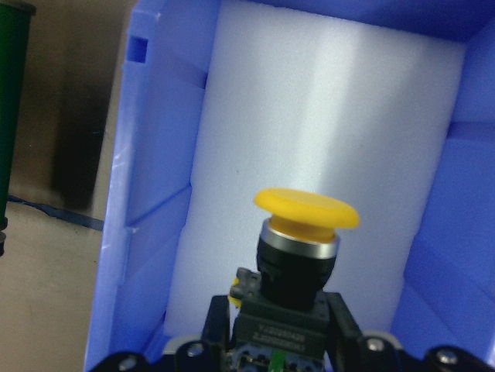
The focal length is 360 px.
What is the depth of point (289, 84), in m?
0.252
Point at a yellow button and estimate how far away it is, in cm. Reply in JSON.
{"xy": [305, 216], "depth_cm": 12.5}
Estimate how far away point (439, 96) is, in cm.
24.4
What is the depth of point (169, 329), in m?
0.290
